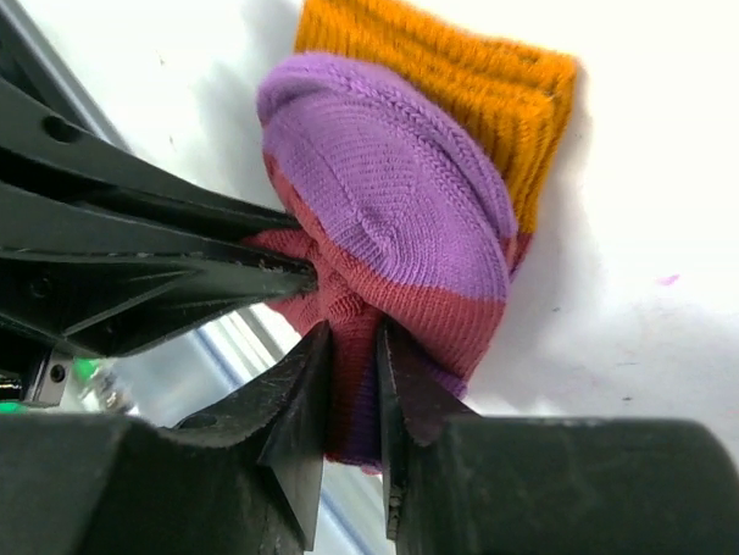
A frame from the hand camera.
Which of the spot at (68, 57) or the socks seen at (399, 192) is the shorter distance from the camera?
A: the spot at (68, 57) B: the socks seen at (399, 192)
B
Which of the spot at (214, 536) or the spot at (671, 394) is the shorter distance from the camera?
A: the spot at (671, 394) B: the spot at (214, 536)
B
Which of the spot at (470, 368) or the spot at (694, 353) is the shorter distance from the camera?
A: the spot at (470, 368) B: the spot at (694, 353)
B
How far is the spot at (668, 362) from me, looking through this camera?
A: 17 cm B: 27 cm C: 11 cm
C
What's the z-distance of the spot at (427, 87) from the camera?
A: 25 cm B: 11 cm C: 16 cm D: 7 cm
B
